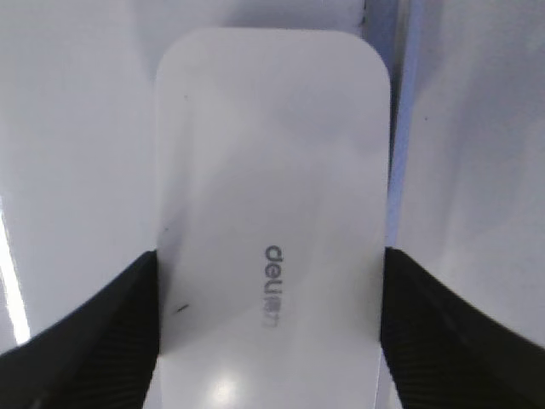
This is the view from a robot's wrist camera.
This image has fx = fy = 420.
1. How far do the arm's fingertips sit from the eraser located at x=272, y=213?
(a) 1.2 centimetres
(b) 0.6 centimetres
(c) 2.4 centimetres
(c)
